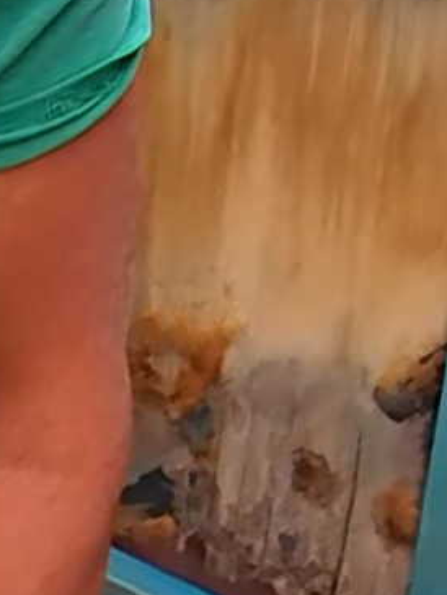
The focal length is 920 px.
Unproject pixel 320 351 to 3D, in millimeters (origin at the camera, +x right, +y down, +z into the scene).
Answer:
(37, 20, 358)

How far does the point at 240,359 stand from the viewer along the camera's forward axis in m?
0.37

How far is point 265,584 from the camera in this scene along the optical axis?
1.235 feet

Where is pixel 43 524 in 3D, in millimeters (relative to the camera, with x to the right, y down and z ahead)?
(-50, 62, 262)

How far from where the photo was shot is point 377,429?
0.35 m

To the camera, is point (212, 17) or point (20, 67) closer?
point (20, 67)

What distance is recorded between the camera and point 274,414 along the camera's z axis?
1.216ft

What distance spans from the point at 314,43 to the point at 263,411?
0.14 metres

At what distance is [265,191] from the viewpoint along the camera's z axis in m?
0.36

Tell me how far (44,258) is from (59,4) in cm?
6.7

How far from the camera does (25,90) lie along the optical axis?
0.735ft

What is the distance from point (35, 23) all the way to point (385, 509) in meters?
0.22

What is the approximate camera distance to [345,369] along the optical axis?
1.162ft

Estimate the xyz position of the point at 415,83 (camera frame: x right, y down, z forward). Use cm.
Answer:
(6.8, -7.6, 32.2)

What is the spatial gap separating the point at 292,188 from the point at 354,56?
0.184 feet

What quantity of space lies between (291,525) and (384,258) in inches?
4.34

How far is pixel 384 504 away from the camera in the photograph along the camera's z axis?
0.35 metres

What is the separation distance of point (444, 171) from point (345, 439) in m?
0.11

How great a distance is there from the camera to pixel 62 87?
9.09 inches
